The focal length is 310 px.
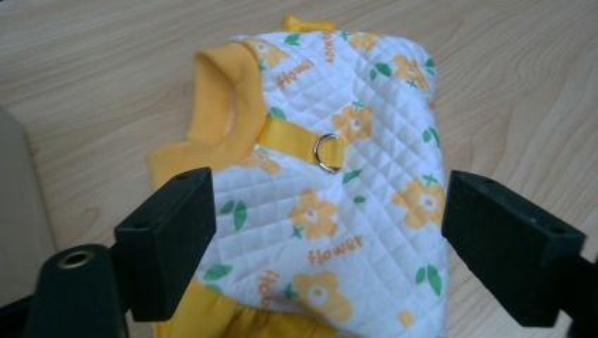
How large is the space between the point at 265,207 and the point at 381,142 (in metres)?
0.081

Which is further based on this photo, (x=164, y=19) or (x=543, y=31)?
(x=543, y=31)

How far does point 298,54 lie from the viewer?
20.4cm

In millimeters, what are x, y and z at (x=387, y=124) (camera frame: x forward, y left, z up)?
(187, -54, 27)

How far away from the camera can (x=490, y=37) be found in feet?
0.941

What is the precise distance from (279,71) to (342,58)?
0.047 meters

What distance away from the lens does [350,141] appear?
0.655ft

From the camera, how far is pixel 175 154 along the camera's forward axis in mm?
149

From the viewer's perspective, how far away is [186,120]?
0.711ft

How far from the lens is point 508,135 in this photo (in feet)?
0.753

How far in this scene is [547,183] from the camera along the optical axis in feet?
0.693

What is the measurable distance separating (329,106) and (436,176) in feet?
0.260

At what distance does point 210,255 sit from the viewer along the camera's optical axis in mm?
138

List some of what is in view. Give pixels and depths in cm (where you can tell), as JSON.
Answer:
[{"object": "small quilted garment", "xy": [332, 175], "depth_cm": 18.9}, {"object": "orange ribbed collar", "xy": [227, 114], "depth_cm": 20.1}, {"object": "metal D-ring", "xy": [327, 154]}]

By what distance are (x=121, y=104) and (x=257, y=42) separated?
0.109 metres

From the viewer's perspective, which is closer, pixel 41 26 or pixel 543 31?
pixel 41 26

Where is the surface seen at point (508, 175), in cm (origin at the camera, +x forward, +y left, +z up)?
(21.2, -14.6, -0.4)

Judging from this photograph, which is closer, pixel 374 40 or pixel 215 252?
pixel 215 252
